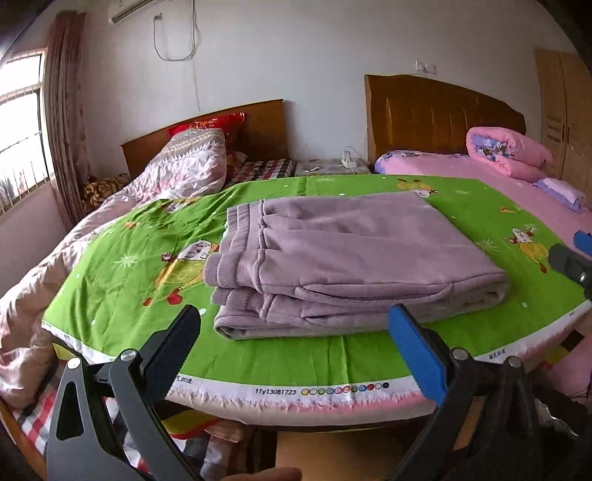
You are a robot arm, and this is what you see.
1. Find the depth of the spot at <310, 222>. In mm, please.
275 mm
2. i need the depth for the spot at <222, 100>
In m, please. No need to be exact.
1.41 m
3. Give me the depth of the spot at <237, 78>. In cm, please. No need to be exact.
132 cm
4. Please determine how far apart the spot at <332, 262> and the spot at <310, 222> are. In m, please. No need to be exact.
0.08 m
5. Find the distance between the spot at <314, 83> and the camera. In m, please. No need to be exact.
1.35 m
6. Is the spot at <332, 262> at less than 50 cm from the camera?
Yes
